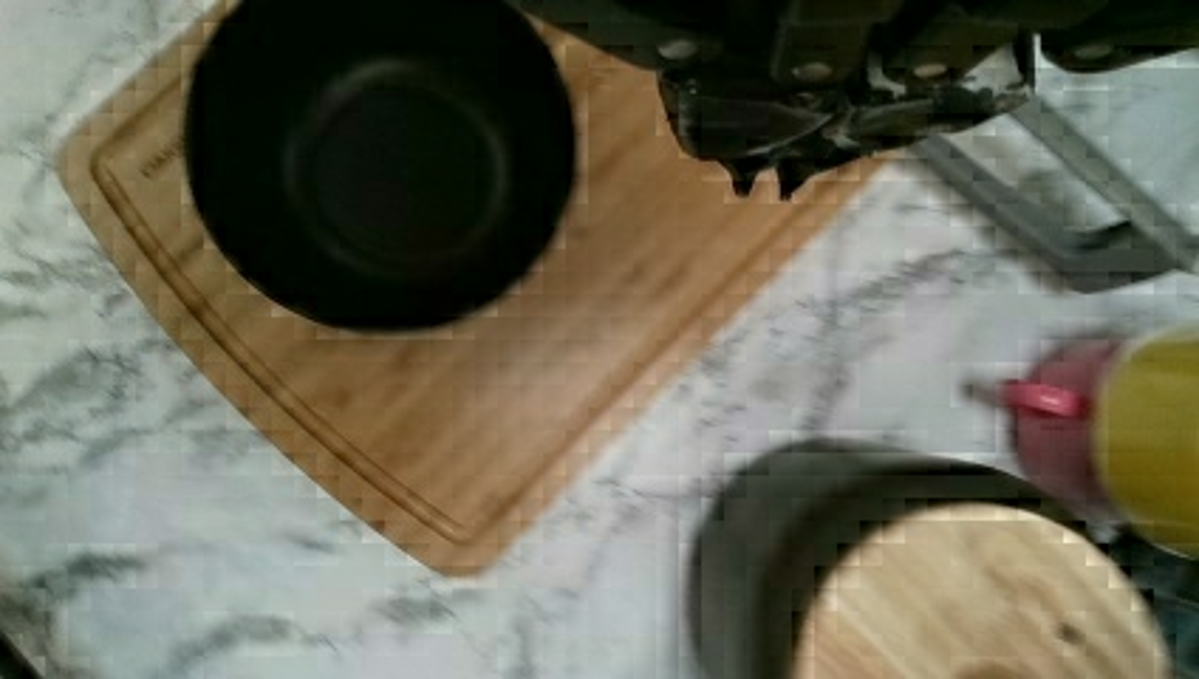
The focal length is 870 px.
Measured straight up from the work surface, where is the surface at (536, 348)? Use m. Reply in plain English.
Its height is 0.019 m.

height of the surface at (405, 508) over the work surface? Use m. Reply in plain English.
It's 0.017 m up.

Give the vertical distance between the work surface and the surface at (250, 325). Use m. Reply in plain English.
It's 0.019 m up.

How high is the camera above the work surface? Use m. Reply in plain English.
It's 0.467 m up.

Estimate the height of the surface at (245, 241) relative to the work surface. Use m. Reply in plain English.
Its height is 0.072 m.

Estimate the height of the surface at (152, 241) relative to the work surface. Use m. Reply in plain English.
It's 0.019 m up.

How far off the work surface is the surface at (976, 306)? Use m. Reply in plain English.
Its height is 0.000 m.

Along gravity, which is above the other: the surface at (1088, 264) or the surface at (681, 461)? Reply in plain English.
It's the surface at (1088, 264).

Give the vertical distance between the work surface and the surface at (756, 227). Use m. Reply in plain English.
It's 0.019 m up.

